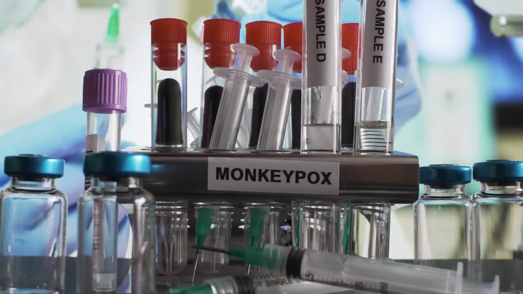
From the image, the width of the purple cap test tube at (x=104, y=109) is estimated at 1.7 cm.
Side to side, the width of the syringe at (x=233, y=98) is about 0.9 cm.
A gripper closing on the clear glass vial at (x=442, y=217) needs an opening of about 2.1 cm.
